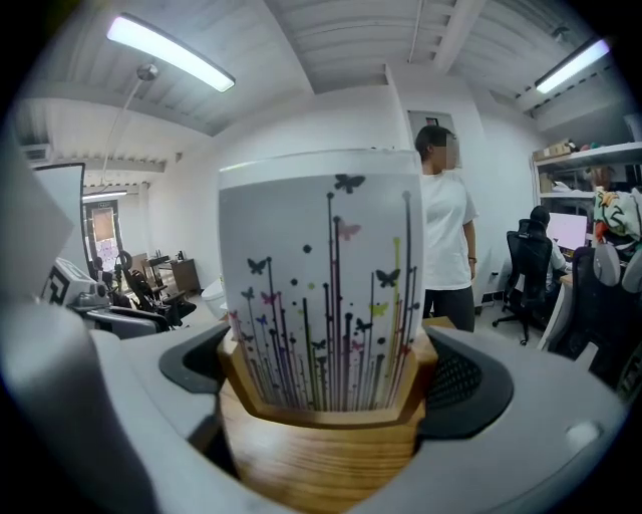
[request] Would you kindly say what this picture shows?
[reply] It shows a gripper's view of a pale object decorated with butterflies and colourful stems, with a white-walled office behind it.
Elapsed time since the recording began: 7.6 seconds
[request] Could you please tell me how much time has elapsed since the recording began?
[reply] 7.6 seconds
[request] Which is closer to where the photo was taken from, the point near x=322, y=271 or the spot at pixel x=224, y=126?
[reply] The point near x=322, y=271.
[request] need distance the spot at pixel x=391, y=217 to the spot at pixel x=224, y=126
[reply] 2875 millimeters.
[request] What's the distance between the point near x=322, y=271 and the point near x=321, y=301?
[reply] 17 millimeters.
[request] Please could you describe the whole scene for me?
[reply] A pale object with a butterfly pattern and a wooden-looking base sits between the gripper's jaws, above a wood-grain surface. Behind it is a bright room with white walls, ceiling lights, office chairs and shelves. One person stands in a white T-shirt, and another sits near a monitor on the right.
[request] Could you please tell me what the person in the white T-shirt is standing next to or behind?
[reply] The person is standing behind the butterfly-patterned object, to its right.
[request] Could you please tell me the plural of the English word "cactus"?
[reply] Cacti or cactuses
